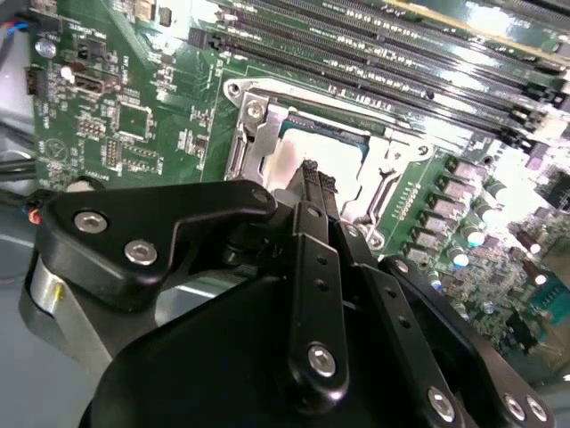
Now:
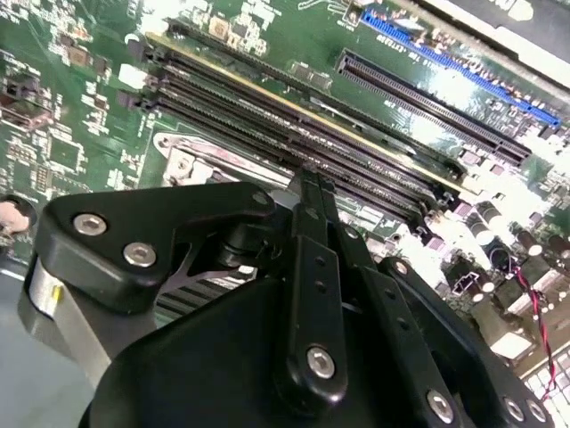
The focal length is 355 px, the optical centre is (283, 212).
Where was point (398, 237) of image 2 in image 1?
[489, 160]
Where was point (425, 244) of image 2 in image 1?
[528, 154]
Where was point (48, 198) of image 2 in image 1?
[119, 173]
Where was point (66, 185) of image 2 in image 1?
[136, 155]
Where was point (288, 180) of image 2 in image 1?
[366, 111]
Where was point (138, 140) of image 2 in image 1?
[207, 92]
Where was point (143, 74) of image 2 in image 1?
[215, 6]
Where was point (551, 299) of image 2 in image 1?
out of view
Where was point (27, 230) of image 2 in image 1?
hidden
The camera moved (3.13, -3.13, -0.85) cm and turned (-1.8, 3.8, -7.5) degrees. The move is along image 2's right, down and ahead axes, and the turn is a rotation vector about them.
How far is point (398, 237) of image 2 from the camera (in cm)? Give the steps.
Match in image 1: (489, 160)
Lens distortion: small
Without the rotation = (489, 160) rotated by (1.8, -3.8, 7.5) degrees = (465, 176)
Disparity in x = 465 - 398 = 67 px
Pixels from centre = 465 - 283 = 182 px
Depth = (focal length * move right - pixels from centre * move ahead) / disparity = (355 * 3.13 - 182 * (-0.85)) / 67 = (1111.15 - (-154.7)) / 67 = 1265.85 / 67 = 18.9 cm
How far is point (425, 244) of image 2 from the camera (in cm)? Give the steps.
Match in image 1: (528, 154)
Lens distortion: small
Without the rotation = (528, 154) rotated by (1.8, -3.8, 7.5) degrees = (502, 175)
Disparity in x = 502 - 425 = 77 px
Pixels from centre = 502 - 283 = 219 px
Depth = (focal length * move right - pixels from centre * move ahead) / disparity = (355 * 3.13 - 219 * (-0.85)) / 77 = (1111.15 - (-186.15)) / 77 = 1297.3 / 77 = 16.8 cm
